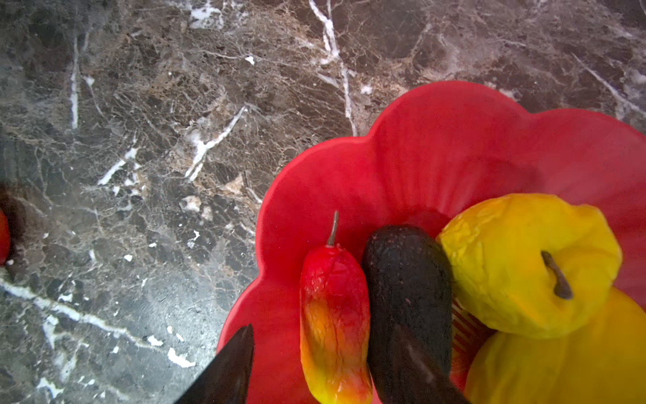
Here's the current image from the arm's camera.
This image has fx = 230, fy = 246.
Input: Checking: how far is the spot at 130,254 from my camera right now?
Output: approximately 16.7cm
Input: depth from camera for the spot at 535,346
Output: approximately 11.2cm
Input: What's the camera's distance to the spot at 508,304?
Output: approximately 9.7cm
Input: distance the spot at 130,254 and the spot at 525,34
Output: approximately 34.6cm
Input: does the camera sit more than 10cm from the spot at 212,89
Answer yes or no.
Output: yes
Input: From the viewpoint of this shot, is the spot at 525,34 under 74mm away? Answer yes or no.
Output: no
